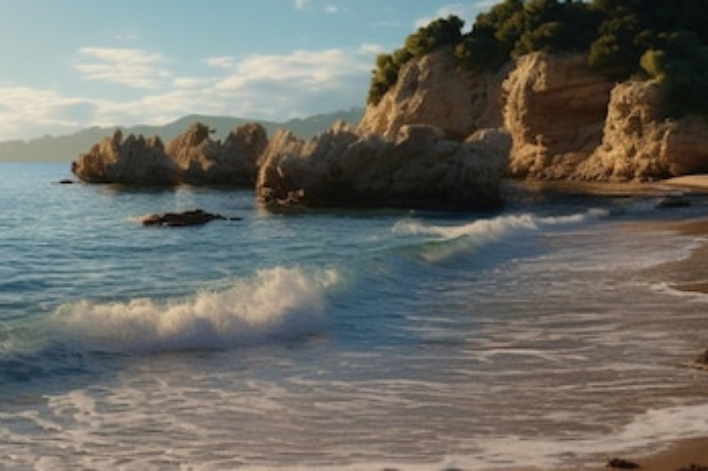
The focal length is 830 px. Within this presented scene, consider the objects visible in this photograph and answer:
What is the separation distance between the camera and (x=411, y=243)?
30785mm

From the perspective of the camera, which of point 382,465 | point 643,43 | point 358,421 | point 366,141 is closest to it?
point 382,465

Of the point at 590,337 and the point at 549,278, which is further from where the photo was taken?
the point at 549,278

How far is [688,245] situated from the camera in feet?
92.8

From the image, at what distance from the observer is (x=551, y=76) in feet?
235

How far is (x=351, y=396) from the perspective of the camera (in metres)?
11.2

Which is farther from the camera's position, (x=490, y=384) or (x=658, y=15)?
(x=658, y=15)

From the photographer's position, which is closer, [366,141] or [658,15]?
[366,141]

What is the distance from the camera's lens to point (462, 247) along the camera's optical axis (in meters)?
28.9

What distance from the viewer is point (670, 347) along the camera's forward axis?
1364 centimetres

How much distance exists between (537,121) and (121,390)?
6697cm

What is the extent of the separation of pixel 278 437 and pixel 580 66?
6754cm

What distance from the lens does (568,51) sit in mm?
73043

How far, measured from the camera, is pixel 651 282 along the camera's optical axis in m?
20.8

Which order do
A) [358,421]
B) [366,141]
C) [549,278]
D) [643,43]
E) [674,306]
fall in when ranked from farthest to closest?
1. [643,43]
2. [366,141]
3. [549,278]
4. [674,306]
5. [358,421]

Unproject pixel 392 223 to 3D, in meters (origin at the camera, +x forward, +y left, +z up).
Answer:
(41.05, -1.85, 0.64)

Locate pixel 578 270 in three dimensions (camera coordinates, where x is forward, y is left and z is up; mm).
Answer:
(23576, -6097, -903)

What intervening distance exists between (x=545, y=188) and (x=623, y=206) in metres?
18.1

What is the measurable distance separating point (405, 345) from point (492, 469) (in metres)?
6.48

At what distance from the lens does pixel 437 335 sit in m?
15.4

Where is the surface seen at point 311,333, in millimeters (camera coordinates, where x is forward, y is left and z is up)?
(15992, 831, -1836)

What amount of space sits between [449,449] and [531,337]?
20.9 feet

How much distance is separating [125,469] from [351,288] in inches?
498
